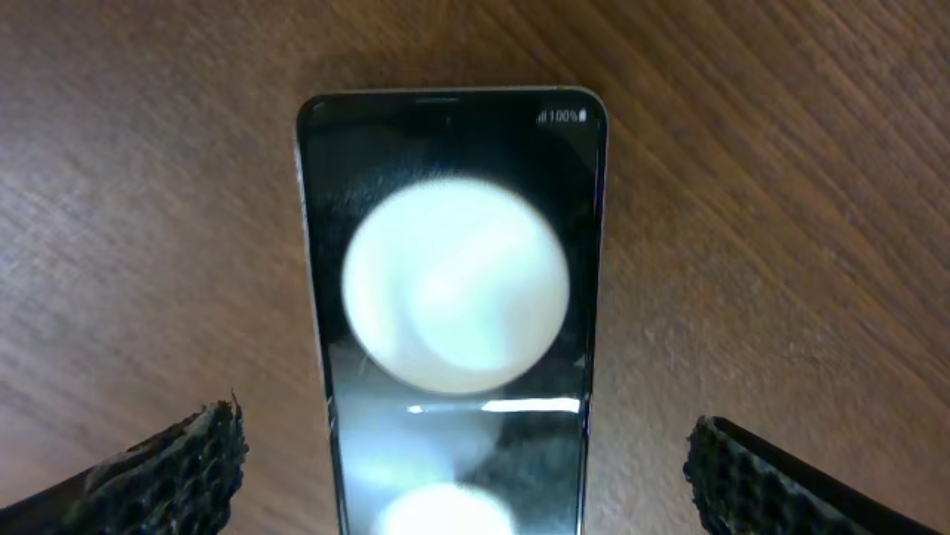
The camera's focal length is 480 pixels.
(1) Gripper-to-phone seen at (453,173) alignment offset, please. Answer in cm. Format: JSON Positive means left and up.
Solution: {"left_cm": 0.5, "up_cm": 4.2}
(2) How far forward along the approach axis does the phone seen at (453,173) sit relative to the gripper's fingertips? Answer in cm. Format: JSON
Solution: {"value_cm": 4.3}
